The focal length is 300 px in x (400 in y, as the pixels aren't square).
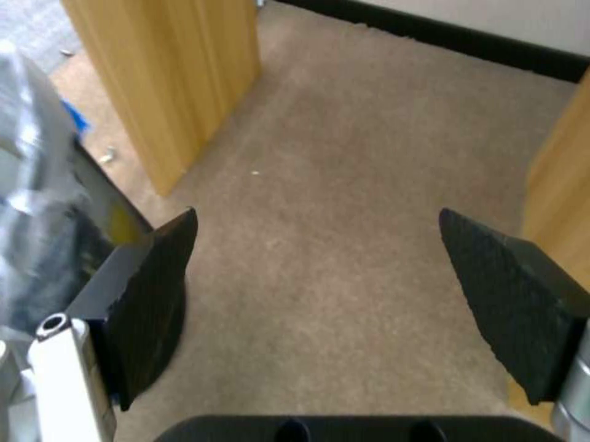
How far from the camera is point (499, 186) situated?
65.5 centimetres

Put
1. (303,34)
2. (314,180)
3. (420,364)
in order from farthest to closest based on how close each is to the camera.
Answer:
(303,34)
(314,180)
(420,364)

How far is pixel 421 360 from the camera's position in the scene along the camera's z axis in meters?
0.52

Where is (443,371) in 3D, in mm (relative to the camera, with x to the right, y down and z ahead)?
(252, 193, 508)

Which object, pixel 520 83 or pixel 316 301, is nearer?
pixel 316 301

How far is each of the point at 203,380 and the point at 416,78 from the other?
777mm

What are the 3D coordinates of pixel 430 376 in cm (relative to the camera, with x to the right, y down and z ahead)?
(22.9, 19.9, 50.6)

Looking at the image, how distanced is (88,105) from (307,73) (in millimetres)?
652

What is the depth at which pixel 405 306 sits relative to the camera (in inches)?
22.09

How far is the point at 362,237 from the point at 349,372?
0.21m

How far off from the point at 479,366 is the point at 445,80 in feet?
1.90

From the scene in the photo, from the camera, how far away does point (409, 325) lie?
54.5 cm

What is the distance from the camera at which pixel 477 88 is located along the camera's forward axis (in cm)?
79.2

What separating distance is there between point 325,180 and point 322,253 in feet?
0.48

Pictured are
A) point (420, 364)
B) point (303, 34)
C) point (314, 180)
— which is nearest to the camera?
point (420, 364)

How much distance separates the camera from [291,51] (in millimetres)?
923

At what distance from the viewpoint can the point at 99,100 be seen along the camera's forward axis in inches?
34.70

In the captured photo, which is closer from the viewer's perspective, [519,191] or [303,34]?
[519,191]

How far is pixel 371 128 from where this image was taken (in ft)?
2.50

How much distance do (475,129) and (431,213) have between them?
23.4cm

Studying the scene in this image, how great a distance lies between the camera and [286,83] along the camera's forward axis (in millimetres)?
858

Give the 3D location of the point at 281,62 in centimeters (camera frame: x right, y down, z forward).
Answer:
(-4.3, -36.0, 90.2)

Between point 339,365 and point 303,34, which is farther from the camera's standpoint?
point 303,34
